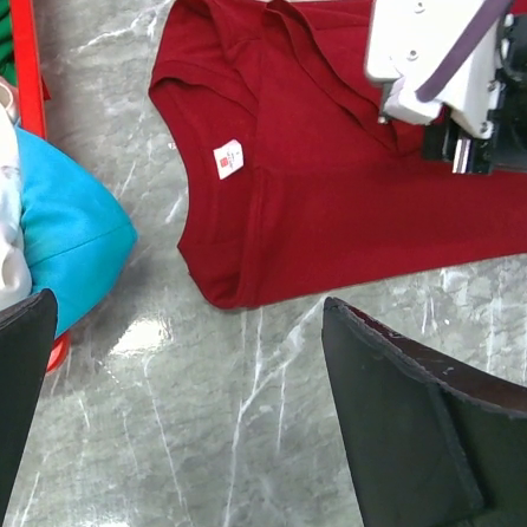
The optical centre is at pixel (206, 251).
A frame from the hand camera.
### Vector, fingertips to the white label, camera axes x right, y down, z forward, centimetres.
(2.5, -9.2, 22.3)

